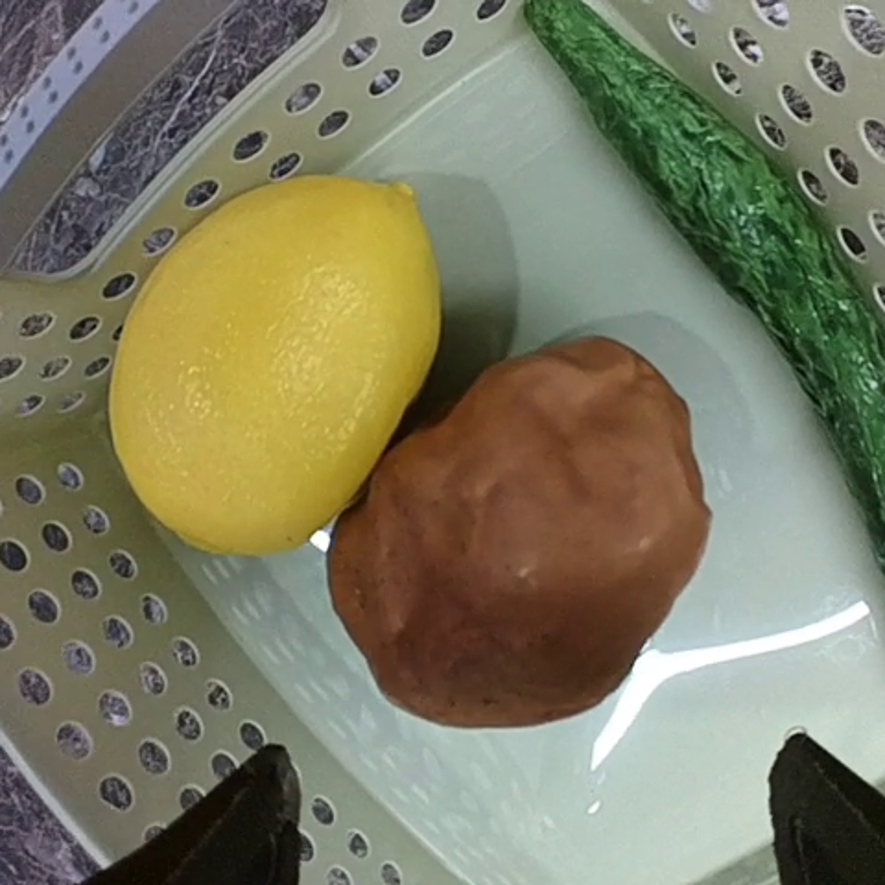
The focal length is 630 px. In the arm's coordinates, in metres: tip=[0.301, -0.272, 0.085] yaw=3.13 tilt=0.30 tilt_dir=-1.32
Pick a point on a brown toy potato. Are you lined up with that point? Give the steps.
Brown toy potato: at (524, 539)
Going straight down, the gripper lands at: (544, 723)
Gap right in the picture ≈ -0.002 m
Gap up in the picture ≈ 0.039 m
Picture right, in the arm's axes = (cos(yaw), sin(yaw)) = (cos(3.13), sin(3.13)) = (-1.000, 0.012)
Picture up, in the arm's axes = (-sin(yaw), cos(yaw)) = (-0.012, -1.000)
Move = gap right * picture right + gap up * picture up = -0.002 * (-1.000, 0.012) + 0.039 * (-0.012, -1.000) = (0.002, -0.039) m
Target = tip + move = (0.301, -0.272) + (0.002, -0.039) = (0.303, -0.311) m
Distance to move = sqrt(0.002^2 + (-0.039)^2) = 0.039 m
Lined up (within 0.02 m)? 0.039 >= 0.02, so no
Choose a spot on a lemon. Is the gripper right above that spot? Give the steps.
Lemon: at (277, 342)
Going straight down, the gripper lands at: (544, 723)
Gap right in the picture ≈ -0.045 m
Gap up in the picture ≈ 0.071 m
Picture right, in the arm's axes = (cos(yaw), sin(yaw)) = (cos(3.13), sin(3.13)) = (-1.000, 0.012)
Picture up, in the arm's axes = (-sin(yaw), cos(yaw)) = (-0.012, -1.000)
Move = gap right * picture right + gap up * picture up = -0.045 * (-1.000, 0.012) + 0.071 * (-0.012, -1.000) = (0.044, -0.072) m
Target = tip + move = (0.301, -0.272) + (0.044, -0.072) = (0.345, -0.344) m
Distance to move = sqrt(0.044^2 + (-0.072)^2) = 0.084 m
Lined up (within 0.02 m)? 0.084 >= 0.02, so no
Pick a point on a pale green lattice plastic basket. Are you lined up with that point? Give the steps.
Pale green lattice plastic basket: at (126, 659)
Going straight down, the gripper lands at: (544, 723)
Gap right in the picture ≈ -0.105 m
Gap up in the picture ≈ -0.001 m
Picture right, in the arm's axes = (cos(yaw), sin(yaw)) = (cos(3.13), sin(3.13)) = (-1.000, 0.012)
Picture up, in the arm's axes = (-sin(yaw), cos(yaw)) = (-0.012, -1.000)
Move = gap right * picture right + gap up * picture up = -0.105 * (-1.000, 0.012) + (-0.001) * (-0.012, -1.000) = (0.105, 0.000) m
Target = tip + move = (0.301, -0.272) + (0.105, 0.000) = (0.406, -0.272) m
Distance to move = sqrt(0.105^2 + 0.000^2) = 0.105 m
Lined up (within 0.02 m)? 0.105 >= 0.02, so no
